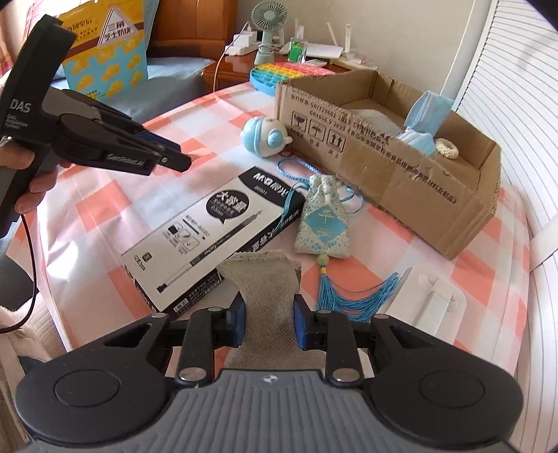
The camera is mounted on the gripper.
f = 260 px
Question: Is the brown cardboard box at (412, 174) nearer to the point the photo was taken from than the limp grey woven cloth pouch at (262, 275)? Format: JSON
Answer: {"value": false}

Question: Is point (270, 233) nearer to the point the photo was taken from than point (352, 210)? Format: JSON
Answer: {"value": true}

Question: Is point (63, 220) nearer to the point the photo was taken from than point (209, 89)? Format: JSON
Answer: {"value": true}

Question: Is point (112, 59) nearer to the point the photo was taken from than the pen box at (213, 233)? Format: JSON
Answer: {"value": false}

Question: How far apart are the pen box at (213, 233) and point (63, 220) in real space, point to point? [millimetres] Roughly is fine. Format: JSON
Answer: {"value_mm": 182}

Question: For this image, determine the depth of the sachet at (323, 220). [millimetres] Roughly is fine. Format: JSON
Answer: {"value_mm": 219}

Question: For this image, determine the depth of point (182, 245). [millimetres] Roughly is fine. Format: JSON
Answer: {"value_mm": 188}

